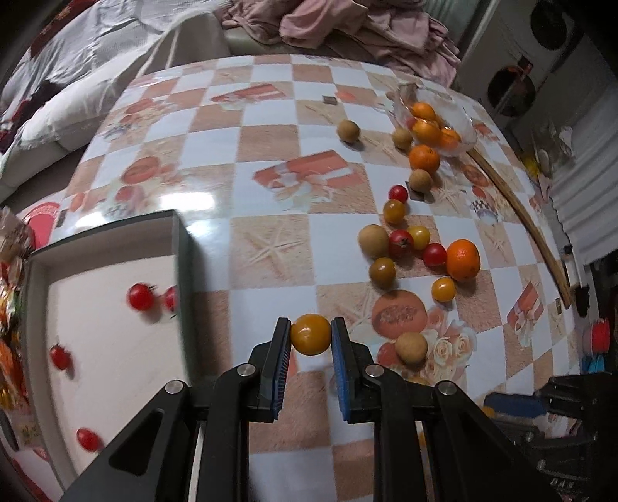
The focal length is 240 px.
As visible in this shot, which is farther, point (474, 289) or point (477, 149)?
point (477, 149)

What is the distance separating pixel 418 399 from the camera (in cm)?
6.6

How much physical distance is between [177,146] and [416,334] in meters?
0.303

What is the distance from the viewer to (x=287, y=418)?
0.479ft

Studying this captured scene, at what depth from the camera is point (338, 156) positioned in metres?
0.234

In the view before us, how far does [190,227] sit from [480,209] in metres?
0.326

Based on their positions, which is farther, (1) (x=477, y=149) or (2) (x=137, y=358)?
(1) (x=477, y=149)

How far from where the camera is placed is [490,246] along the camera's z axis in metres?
0.225

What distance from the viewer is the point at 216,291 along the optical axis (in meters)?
0.172

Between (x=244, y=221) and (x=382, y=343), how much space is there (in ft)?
0.492

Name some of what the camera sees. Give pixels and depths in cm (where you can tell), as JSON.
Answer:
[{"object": "glass bowl", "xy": [462, 116]}, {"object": "dark-walled white tray", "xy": [184, 247], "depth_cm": 15.9}, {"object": "yellow cherry tomato", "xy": [311, 334], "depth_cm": 11.2}, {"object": "wooden strip", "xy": [518, 209]}, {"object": "orange", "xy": [462, 260], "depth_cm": 17.7}]

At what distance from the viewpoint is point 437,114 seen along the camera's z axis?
28.3cm

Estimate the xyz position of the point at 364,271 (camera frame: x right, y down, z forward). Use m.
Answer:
(0.043, 0.006, 0.192)

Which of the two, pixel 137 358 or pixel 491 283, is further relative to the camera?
pixel 491 283

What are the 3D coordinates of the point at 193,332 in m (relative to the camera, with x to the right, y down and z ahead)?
(-0.084, 0.049, 0.151)

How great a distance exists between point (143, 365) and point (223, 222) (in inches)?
5.41

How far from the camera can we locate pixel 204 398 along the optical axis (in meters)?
0.068

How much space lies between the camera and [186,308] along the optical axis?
146mm
